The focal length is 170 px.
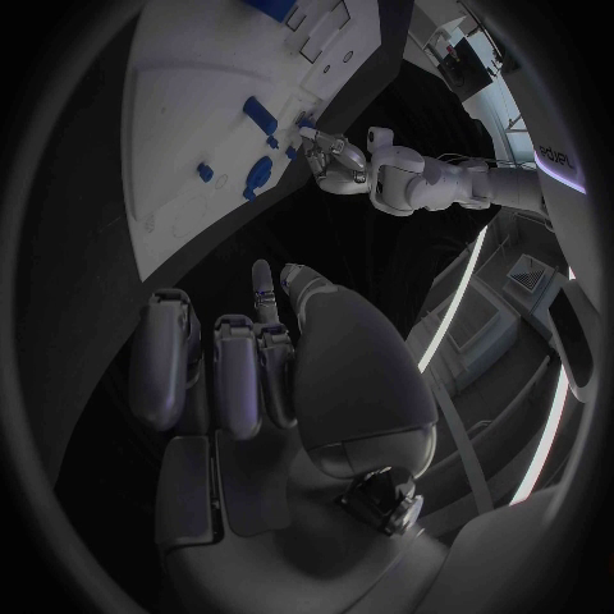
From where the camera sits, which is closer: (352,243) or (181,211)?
(181,211)

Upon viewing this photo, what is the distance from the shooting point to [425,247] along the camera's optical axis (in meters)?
1.005

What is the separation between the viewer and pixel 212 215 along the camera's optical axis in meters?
0.262

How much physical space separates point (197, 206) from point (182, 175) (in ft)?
0.293

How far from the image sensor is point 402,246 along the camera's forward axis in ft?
3.079

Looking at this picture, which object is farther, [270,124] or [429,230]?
[429,230]

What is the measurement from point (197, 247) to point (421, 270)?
1.296 metres

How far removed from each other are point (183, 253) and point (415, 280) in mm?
1266

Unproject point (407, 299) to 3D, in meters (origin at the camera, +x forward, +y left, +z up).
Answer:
(1.050, -0.712, 0.036)

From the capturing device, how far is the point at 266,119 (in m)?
0.126

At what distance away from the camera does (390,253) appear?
920 millimetres

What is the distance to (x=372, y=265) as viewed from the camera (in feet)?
2.938

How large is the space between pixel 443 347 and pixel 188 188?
248.6cm

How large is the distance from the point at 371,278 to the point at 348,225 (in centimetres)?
27.0

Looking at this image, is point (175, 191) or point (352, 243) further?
point (352, 243)

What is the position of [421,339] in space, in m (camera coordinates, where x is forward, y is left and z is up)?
(2.114, -1.698, -0.380)

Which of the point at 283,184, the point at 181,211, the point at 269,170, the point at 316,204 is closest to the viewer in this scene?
the point at 181,211

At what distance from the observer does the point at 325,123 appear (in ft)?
1.156

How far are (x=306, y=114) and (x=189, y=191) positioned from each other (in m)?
0.228

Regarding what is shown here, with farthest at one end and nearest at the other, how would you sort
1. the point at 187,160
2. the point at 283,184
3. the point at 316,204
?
1. the point at 316,204
2. the point at 283,184
3. the point at 187,160

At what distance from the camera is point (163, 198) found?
119 mm

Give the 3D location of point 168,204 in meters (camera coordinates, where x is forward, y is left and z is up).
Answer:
(0.145, 0.151, 0.092)

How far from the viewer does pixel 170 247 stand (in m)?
0.204
